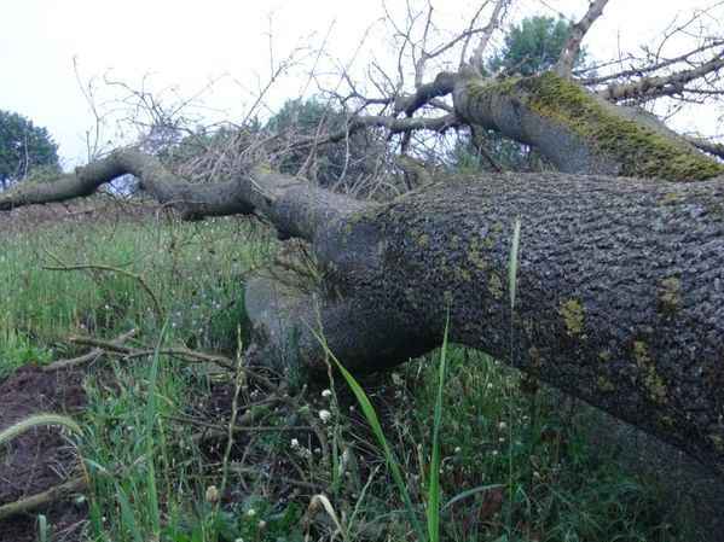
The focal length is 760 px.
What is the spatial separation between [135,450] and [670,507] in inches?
62.3

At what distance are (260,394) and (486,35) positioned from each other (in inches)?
129

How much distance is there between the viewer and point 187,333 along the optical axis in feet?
14.0

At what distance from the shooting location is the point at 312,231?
11.3ft

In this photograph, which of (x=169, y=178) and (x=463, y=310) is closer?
(x=463, y=310)

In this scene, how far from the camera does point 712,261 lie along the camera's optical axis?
1417 millimetres

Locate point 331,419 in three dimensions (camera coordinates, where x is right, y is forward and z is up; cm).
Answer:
(-12, 298, -58)

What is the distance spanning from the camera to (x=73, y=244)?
650 cm

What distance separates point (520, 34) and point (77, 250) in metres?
5.74

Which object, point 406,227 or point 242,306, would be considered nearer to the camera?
point 406,227

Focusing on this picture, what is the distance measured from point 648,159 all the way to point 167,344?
7.55 feet

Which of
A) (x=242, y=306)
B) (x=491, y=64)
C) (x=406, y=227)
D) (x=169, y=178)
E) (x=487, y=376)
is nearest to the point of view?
(x=406, y=227)

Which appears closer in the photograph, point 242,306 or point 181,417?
point 181,417

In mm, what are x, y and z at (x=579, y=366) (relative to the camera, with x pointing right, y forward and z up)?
(495, 1715, -217)

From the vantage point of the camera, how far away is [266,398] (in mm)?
3091

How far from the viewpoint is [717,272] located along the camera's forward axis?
1.38m

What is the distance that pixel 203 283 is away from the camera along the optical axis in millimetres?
5070

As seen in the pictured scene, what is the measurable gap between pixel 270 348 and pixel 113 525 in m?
1.53

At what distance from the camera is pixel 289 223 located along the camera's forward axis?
389 centimetres

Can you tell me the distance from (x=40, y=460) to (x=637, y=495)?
2.21 metres

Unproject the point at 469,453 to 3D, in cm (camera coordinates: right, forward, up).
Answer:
(39, 274, -66)

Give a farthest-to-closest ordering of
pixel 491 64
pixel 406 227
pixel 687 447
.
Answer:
pixel 491 64 → pixel 406 227 → pixel 687 447

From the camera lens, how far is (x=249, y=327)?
4.24 m
